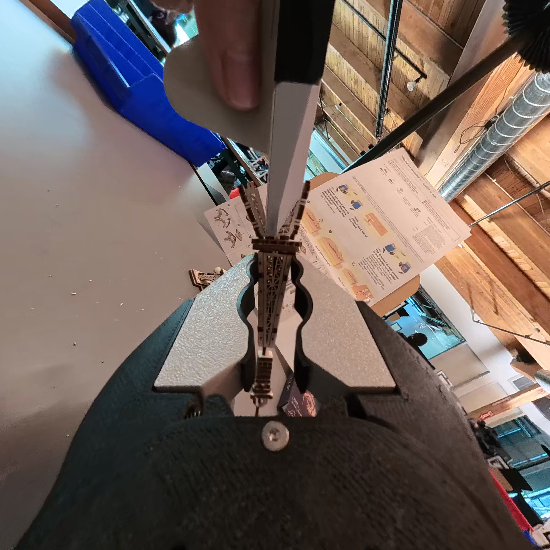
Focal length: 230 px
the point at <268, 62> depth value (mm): 82
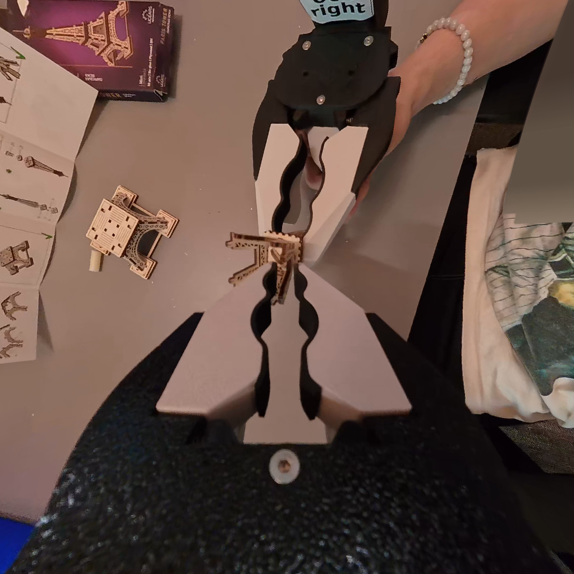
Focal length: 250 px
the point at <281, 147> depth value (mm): 176
